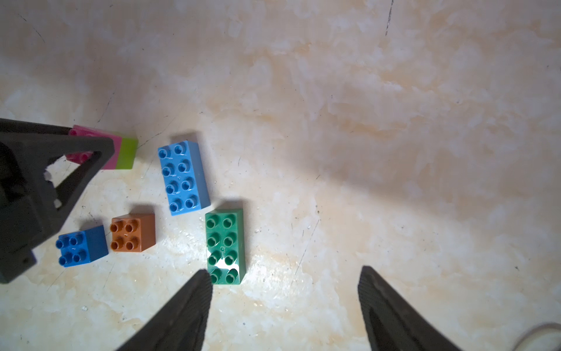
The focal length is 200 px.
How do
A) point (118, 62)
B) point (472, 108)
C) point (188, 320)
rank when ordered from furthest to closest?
point (118, 62) > point (472, 108) > point (188, 320)

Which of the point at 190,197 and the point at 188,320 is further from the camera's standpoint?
the point at 190,197

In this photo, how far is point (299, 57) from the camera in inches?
7.87

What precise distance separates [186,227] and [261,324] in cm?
12.4

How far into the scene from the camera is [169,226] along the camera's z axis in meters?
0.21

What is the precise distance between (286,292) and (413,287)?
0.12m

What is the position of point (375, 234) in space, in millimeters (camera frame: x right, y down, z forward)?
(93, 57, 196)

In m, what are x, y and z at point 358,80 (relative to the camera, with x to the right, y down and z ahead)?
(0.077, -0.085, 0.195)

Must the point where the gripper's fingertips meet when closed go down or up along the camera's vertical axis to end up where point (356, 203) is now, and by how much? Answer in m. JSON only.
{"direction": "up", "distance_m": 0.023}

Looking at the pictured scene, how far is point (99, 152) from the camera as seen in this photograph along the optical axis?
0.17m

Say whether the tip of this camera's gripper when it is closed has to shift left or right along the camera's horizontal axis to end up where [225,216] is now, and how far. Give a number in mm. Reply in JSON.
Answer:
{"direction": "left", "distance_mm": 54}

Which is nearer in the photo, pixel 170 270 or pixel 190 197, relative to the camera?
pixel 190 197

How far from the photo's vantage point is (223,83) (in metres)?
0.21

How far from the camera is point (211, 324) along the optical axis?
0.692 feet

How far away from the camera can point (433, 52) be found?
0.19 m

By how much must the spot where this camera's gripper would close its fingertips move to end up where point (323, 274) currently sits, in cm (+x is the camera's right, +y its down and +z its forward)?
(4.2, 4.6, 10.5)

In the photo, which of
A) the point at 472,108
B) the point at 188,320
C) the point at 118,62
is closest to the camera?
the point at 188,320

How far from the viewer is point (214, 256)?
18.7 centimetres

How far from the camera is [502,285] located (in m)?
0.19

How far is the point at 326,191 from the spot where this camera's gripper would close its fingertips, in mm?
118

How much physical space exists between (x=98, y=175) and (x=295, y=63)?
0.24 meters

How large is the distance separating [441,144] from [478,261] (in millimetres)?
111

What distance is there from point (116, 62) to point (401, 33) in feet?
0.99

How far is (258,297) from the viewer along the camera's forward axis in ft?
0.68

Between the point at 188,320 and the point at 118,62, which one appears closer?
the point at 188,320

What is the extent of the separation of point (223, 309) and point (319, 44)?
275 mm

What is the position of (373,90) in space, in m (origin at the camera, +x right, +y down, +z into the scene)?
(0.091, -0.075, 0.194)
